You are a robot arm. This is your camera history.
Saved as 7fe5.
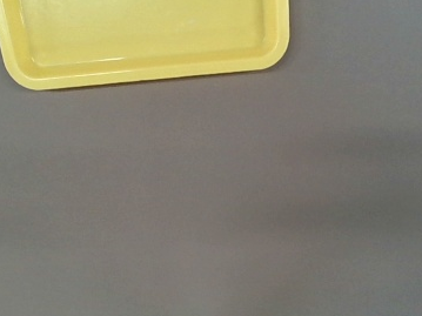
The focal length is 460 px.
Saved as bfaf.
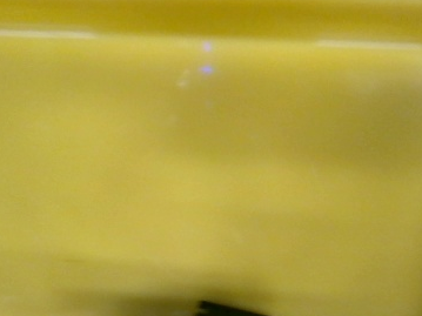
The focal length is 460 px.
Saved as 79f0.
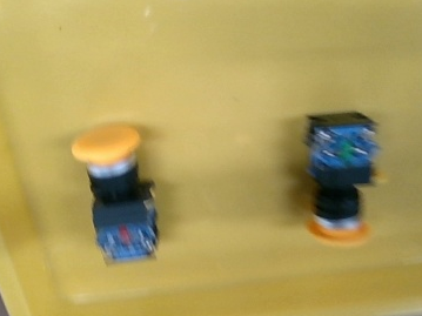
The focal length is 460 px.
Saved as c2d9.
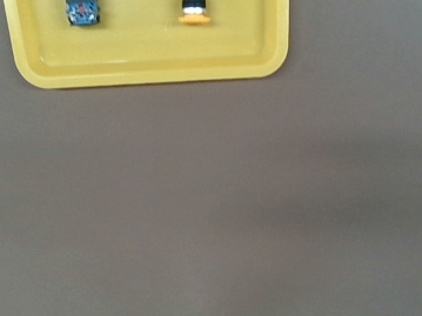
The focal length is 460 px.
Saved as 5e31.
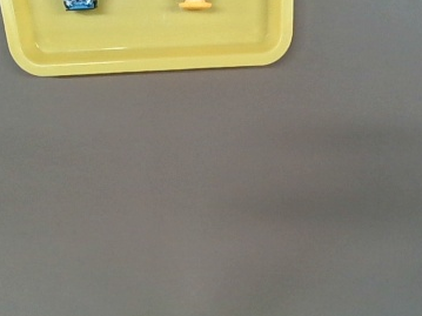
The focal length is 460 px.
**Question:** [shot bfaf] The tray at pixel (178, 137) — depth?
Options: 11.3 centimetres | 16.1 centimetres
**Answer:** 16.1 centimetres

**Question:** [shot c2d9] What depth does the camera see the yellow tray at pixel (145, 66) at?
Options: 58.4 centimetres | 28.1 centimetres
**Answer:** 58.4 centimetres

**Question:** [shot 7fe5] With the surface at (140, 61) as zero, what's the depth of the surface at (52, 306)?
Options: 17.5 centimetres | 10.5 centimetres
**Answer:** 10.5 centimetres

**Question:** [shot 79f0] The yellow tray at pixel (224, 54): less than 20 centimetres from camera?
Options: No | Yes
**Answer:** No

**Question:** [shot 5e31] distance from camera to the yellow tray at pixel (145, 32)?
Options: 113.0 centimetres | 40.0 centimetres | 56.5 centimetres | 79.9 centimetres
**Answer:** 56.5 centimetres

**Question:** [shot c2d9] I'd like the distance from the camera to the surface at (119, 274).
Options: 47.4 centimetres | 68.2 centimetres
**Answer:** 68.2 centimetres

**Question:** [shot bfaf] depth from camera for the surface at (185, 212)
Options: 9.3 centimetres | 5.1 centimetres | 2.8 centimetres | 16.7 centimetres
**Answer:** 16.7 centimetres

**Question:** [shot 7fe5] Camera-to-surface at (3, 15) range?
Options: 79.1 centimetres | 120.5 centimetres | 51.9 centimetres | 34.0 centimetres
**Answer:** 51.9 centimetres

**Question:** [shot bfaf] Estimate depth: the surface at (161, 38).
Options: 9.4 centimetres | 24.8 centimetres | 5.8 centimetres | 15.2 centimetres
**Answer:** 15.2 centimetres

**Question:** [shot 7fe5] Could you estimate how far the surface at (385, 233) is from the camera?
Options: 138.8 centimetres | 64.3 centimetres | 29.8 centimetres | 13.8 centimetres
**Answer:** 64.3 centimetres

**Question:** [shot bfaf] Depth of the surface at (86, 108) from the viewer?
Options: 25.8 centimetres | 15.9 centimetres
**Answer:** 15.9 centimetres

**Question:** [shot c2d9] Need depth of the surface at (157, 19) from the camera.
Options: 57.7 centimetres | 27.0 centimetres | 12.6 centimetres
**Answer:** 57.7 centimetres

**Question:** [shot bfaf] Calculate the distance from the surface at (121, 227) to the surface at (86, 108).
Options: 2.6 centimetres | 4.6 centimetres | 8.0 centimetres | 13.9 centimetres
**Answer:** 4.6 centimetres

